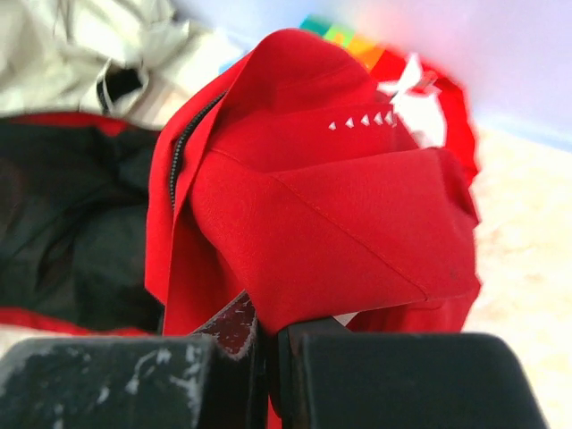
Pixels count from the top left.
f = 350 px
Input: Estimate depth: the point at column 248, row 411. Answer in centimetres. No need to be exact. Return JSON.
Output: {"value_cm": 6}
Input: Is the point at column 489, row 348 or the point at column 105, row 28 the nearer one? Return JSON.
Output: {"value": "point at column 489, row 348"}
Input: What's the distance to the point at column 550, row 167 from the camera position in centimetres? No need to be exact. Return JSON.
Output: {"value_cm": 51}
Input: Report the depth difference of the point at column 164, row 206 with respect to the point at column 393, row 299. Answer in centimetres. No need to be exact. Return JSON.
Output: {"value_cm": 5}
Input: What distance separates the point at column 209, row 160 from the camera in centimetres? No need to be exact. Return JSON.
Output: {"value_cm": 12}
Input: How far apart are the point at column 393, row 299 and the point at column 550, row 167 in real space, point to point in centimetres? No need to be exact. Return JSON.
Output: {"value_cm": 55}
